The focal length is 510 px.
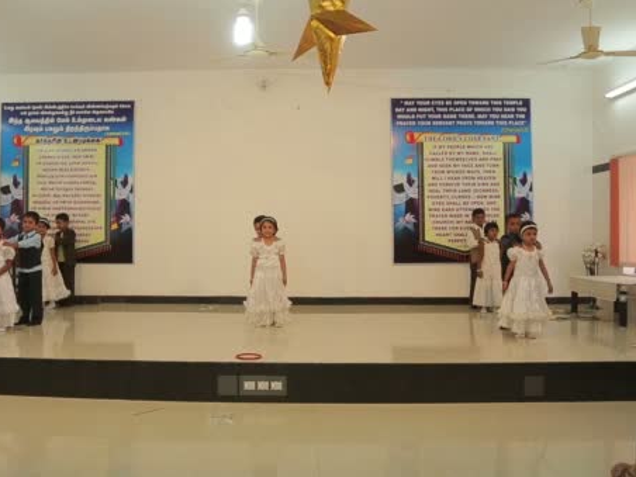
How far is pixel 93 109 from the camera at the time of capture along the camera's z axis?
25.4 feet

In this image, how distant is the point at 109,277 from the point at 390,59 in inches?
211

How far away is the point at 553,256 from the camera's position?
8.21 metres

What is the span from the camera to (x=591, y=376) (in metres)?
4.21

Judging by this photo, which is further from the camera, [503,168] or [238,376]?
[503,168]

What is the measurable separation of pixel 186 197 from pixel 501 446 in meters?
5.88

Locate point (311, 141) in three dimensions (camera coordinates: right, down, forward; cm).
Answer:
(-11, -149, 791)

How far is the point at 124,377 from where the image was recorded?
3.95 metres

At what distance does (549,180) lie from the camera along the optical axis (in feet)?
26.9

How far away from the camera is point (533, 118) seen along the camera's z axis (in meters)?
8.17

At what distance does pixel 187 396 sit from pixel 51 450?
3.74 feet

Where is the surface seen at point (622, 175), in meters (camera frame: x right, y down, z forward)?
(4.20, -0.88, 7.48)

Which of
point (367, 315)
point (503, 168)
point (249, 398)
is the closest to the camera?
point (249, 398)

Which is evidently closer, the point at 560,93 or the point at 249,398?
the point at 249,398

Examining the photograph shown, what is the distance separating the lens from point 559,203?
27.0ft

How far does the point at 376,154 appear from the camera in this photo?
7962 mm

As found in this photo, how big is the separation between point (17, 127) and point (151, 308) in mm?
3627

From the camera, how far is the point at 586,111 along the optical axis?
8.28 m

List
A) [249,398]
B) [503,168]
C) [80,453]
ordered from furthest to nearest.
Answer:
1. [503,168]
2. [249,398]
3. [80,453]

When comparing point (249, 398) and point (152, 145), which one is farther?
point (152, 145)

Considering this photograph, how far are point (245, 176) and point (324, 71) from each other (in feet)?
17.3

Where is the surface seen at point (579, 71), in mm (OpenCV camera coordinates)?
(3985, -2572, 8235)

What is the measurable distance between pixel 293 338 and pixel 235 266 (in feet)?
9.62
